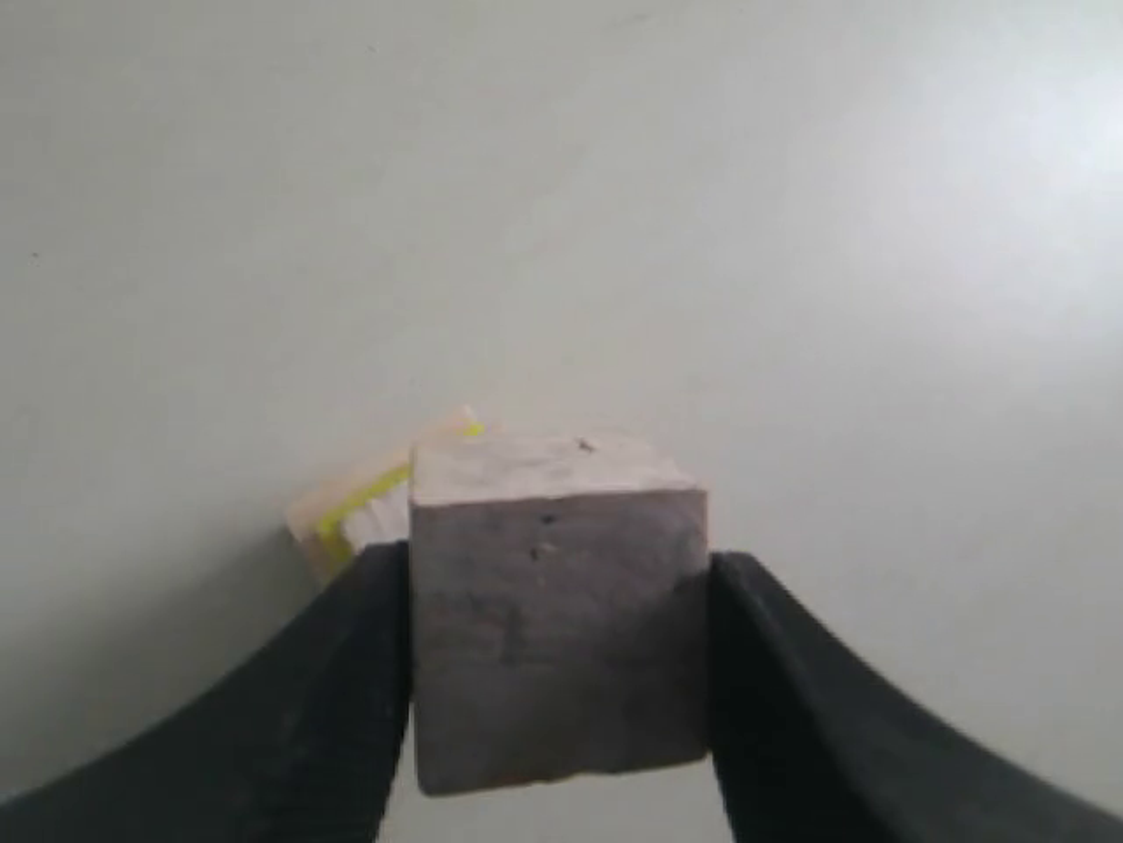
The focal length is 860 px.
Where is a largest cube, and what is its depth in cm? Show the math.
Position in the image: (558, 561)
Edges: (412, 616), (703, 608)
Size in the image = √((703 − 412)² + (616 − 608)²) = 291 px
Physical size ≈ 3.7 cm
Depth = focal length × physical size ÷ size in the image = 860 × 3.7 ÷ 291 = 10.9 cm
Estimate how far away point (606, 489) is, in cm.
11.0
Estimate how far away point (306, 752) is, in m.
0.072
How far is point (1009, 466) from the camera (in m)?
0.498
